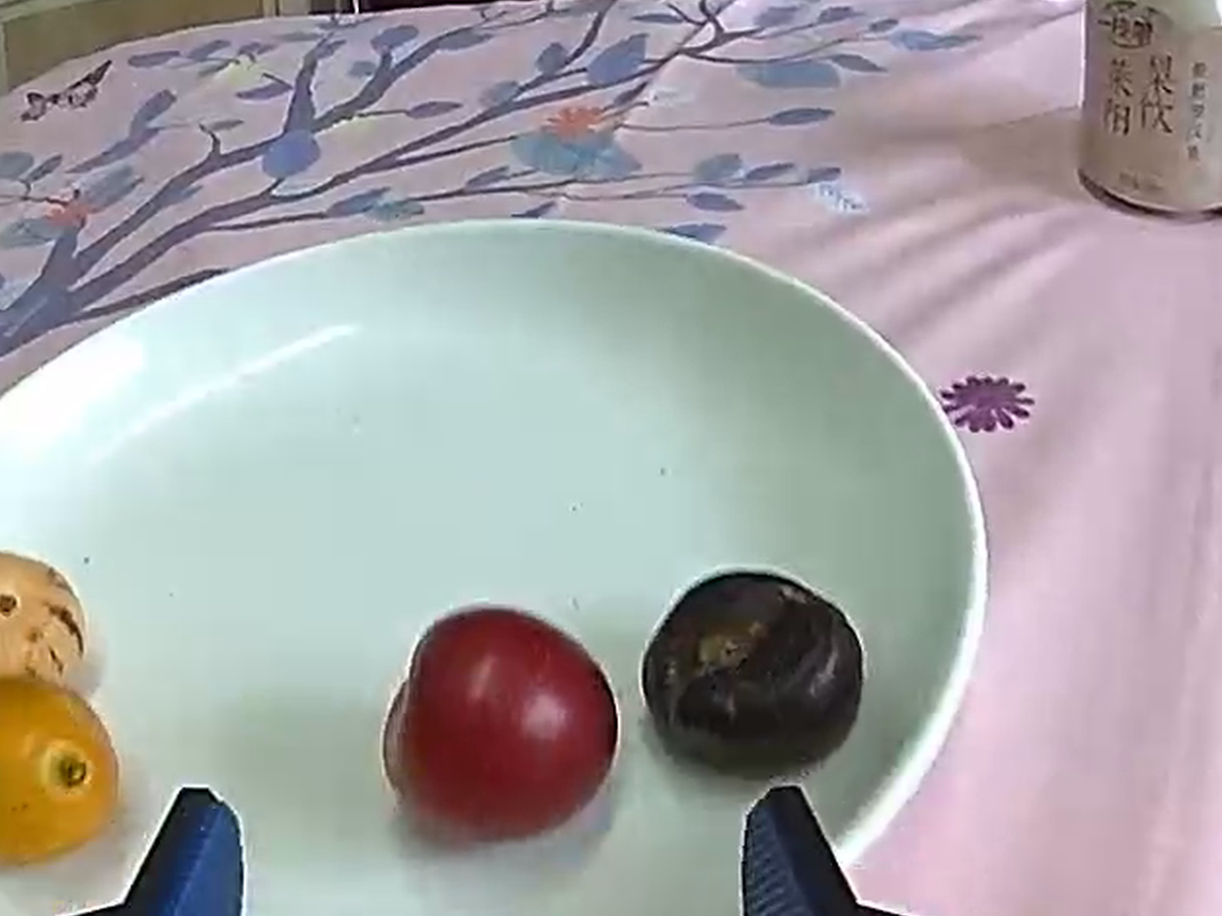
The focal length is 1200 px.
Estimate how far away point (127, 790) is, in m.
0.240
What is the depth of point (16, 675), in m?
0.221
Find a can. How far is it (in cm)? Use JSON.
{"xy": [1166, 8], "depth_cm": 32.5}
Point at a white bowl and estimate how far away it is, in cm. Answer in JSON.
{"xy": [310, 457], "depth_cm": 32.0}
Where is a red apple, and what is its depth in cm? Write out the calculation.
Location: (505, 720)
Opposite edges: (460, 832), (547, 624)
Apparent size = sqrt((547 - 460)^2 + (832 - 624)^2) = 225 px
True size: about 3.9 cm
Depth = focal length * true size / apparent size = 1200 * 3.9 / 225 = 20.8 cm
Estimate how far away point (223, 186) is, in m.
0.492
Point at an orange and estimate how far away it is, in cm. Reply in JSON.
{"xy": [28, 782], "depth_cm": 20.3}
